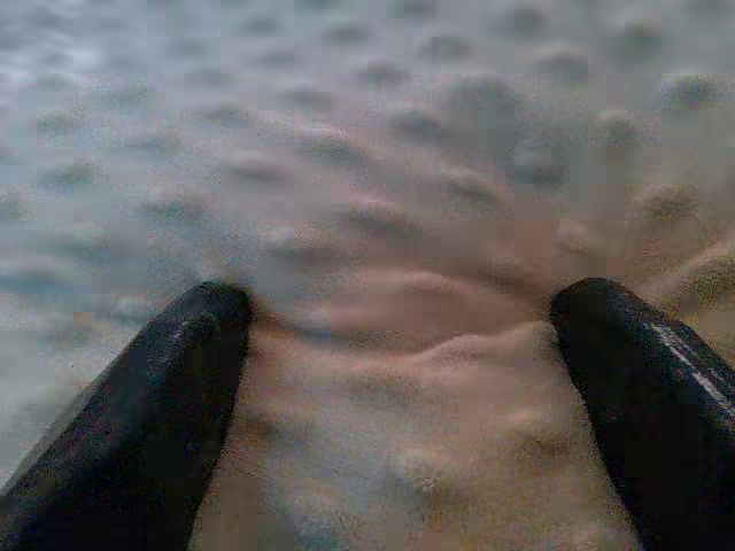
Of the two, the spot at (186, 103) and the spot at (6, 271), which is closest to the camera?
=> It looks like the spot at (6, 271) is nearer.
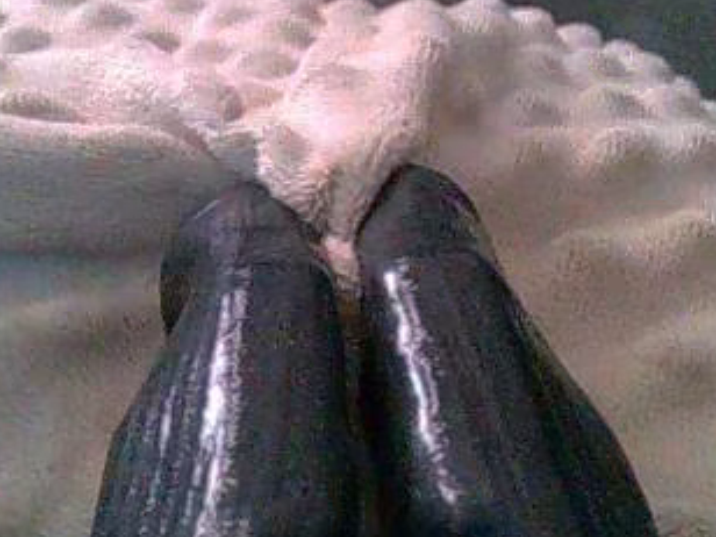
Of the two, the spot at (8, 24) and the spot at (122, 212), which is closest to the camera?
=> It looks like the spot at (122, 212) is nearer.
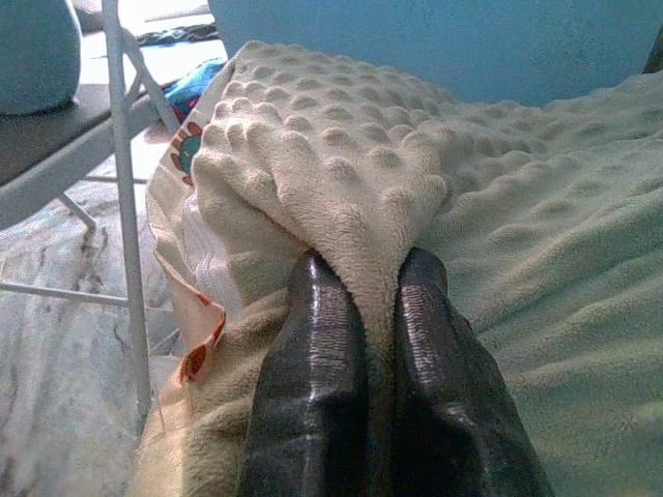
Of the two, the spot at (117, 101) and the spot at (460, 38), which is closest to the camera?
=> It looks like the spot at (460, 38) is nearer.
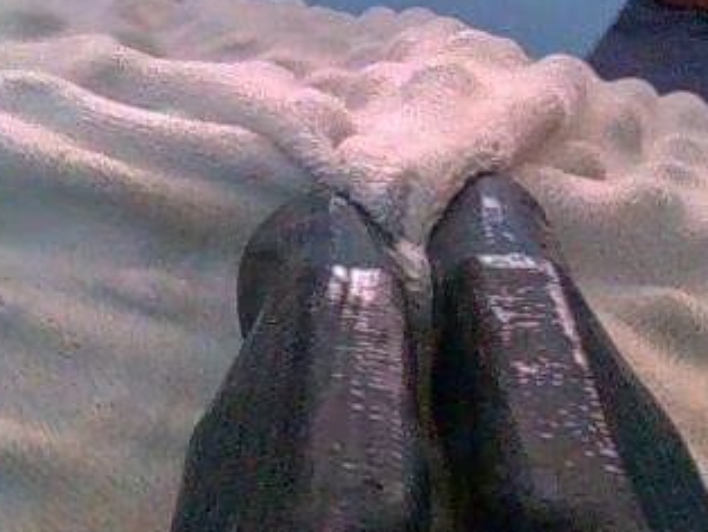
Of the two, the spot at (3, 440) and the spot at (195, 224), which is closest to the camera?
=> It looks like the spot at (3, 440) is nearer.
